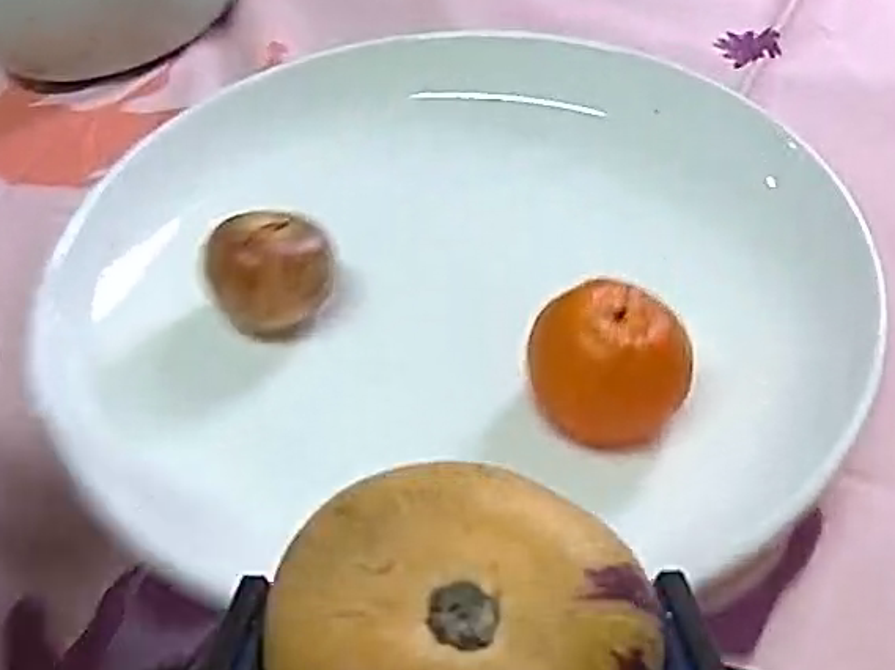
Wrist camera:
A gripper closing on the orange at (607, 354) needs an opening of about 4.4 centimetres.
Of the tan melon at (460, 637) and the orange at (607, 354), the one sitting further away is the orange.
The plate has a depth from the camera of 34.5 centimetres.
